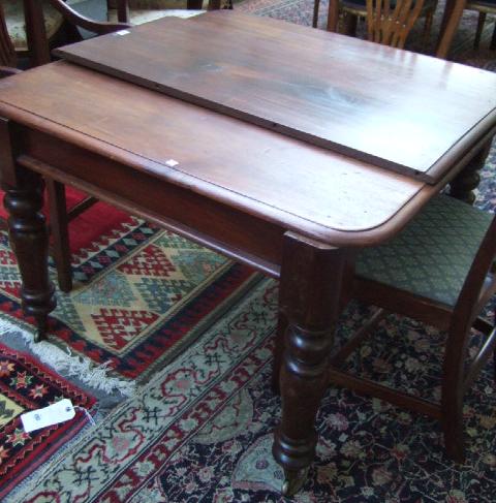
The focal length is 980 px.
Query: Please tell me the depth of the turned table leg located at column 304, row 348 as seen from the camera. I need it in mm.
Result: 2353
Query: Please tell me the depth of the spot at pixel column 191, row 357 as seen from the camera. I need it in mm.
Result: 3089
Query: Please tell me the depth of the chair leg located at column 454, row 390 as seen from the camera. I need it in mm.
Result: 2697
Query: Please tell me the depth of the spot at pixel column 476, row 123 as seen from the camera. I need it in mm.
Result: 2568
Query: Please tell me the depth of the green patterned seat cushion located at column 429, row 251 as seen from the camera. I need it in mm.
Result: 2722
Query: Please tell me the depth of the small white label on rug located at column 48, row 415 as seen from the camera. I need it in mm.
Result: 2863
